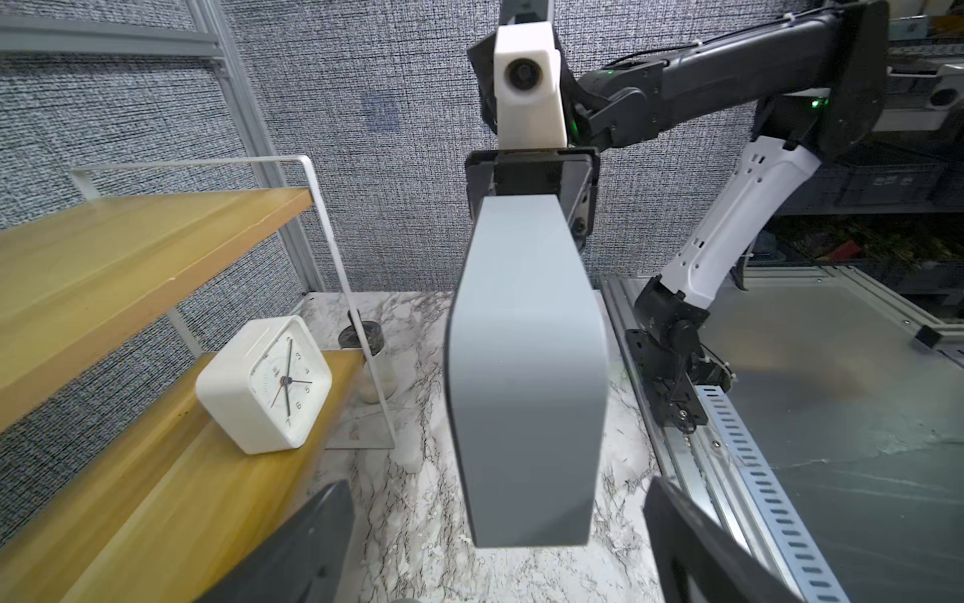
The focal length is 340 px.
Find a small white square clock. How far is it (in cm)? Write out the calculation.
Location: (262, 386)
Endpoints: (229, 341), (312, 424)
Span in the image = √((312 − 229)² + (424 − 341)²) = 117 px
Physical span ≈ 9.2 cm
Depth = focal length × physical span ÷ span in the image = 340 × 9.2 ÷ 117 = 26.7 cm
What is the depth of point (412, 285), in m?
0.868
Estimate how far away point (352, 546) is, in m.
0.369
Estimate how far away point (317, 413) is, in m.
0.308
